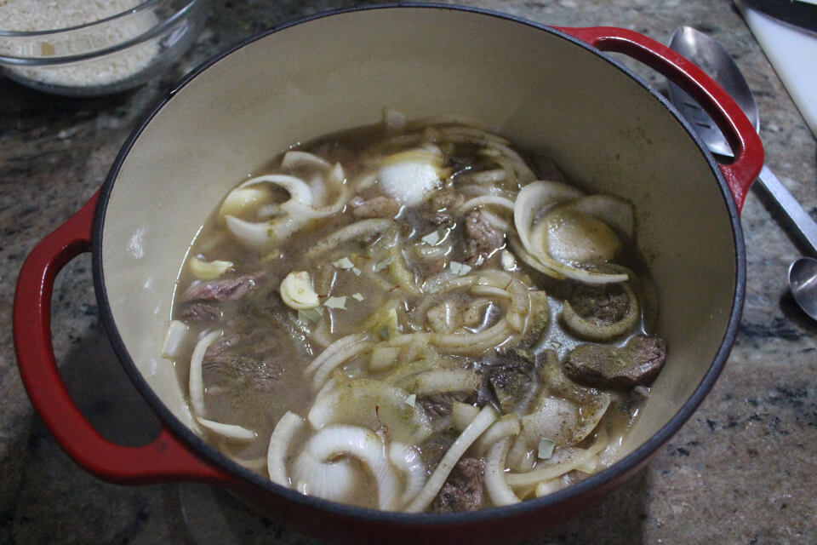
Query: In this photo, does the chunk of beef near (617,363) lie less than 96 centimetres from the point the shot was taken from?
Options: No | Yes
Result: Yes
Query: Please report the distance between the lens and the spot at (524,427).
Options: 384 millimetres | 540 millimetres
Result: 384 millimetres
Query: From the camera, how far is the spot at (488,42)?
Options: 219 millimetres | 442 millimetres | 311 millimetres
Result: 442 millimetres
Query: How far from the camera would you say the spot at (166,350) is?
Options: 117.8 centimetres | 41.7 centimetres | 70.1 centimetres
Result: 41.7 centimetres
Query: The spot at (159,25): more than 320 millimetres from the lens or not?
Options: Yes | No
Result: Yes
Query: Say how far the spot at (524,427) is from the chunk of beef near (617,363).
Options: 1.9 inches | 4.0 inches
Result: 1.9 inches
